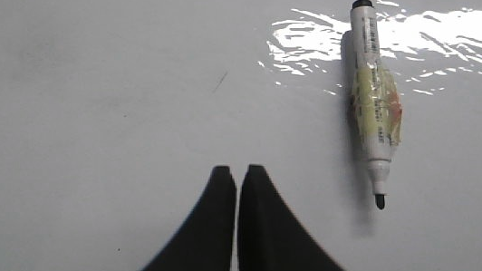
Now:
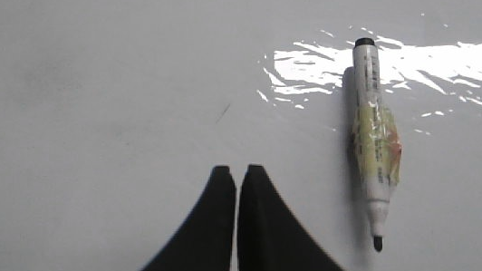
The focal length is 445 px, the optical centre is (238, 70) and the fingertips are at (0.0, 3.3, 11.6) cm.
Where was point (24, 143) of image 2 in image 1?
[21, 120]
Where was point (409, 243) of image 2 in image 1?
[411, 200]
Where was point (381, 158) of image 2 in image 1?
[381, 118]
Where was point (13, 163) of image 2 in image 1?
[11, 140]
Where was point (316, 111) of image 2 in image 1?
[315, 76]
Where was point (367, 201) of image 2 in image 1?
[368, 161]
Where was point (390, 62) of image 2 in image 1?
[390, 24]
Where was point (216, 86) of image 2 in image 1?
[213, 55]
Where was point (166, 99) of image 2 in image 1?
[162, 70]
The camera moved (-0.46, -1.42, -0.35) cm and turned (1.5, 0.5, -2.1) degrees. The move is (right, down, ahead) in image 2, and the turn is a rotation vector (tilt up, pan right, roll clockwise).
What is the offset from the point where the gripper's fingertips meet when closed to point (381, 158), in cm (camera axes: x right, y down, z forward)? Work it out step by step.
In image 1: (381, 118)
Lens distortion: small
Corrected for the turn = (381, 118) rotated by (-1.5, -0.5, 2.1) degrees = (375, 135)
Disparity in y = 135 − 158 = -23 px
Pixels from centre = 135 − 70 = 65 px
Depth = (focal length × move down − pixels from centre × move ahead) ÷ disparity = (445 × (-1.42) − 65 × (-0.35)) ÷ (-23) = (-631.9 − (-22.75)) ÷ (-23) = -609.15 ÷ (-23) = 26.5 cm
Right of the camera = (x − centre x) × depth ÷ focal length = (381 − 238) × 26.5 ÷ 445 = 8.5 cm
Down from the camera = (y − centre y) × depth ÷ focal length = (158 − 70) × 26.5 ÷ 445 = 5.2 cm
From the fingertips = (right, down, depth) − fingertips = (8.5, 5.2, 26.5) − (0.0, 3.3, 11.6) = (8.5, 1.9, 14.9) cm
Between the fingers? no
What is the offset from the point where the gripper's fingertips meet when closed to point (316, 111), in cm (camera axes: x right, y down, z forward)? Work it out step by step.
In image 1: (315, 76)
Lens distortion: small
Corrected for the turn = (315, 76) rotated by (-1.5, -0.5, 2.1) degrees = (311, 90)
Disparity in y = 90 − 111 = -21 px
Pixels from centre = 90 − 70 = 20 px
Depth = (focal length × move down − pixels from centre × move ahead) ÷ disparity = (445 × (-1.42) − 20 × (-0.35)) ÷ (-21) = (-631.9 − (-7)) ÷ (-21) = -624.9 ÷ (-21) = 29.8 cm
Right of the camera = (x − centre x) × depth ÷ focal length = (316 − 238) × 29.8 ÷ 445 = 5.2 cm
Down from the camera = (y − centre y) × depth ÷ focal length = (111 − 70) × 29.8 ÷ 445 = 2.7 cm
From the fingertips = (right, down, depth) − fingertips = (5.2, 2.7, 29.8) − (0.0, 3.3, 11.6) = (5.2, -0.6, 18.2) cm
Between the fingers? no
